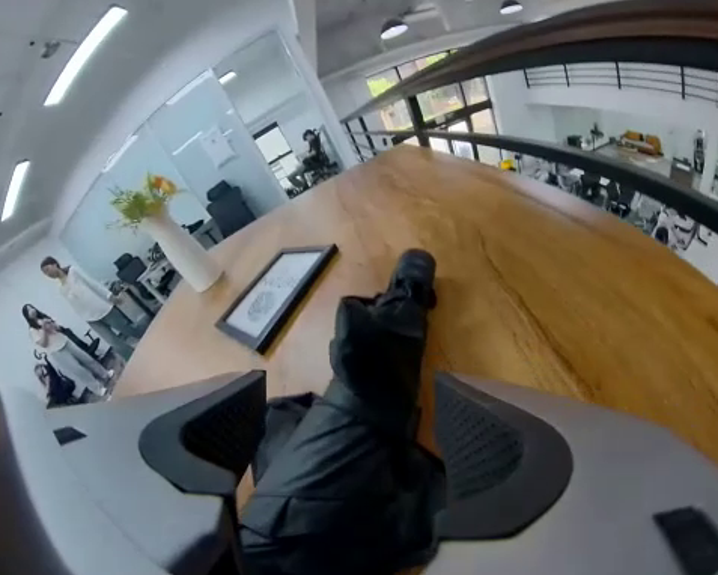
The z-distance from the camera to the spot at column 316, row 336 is 27 cm.
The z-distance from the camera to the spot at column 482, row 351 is 18 cm.
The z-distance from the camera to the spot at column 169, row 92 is 165 cm.
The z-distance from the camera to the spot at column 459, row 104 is 497 cm.
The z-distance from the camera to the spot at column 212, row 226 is 242 cm.
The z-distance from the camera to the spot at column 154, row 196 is 39 cm.
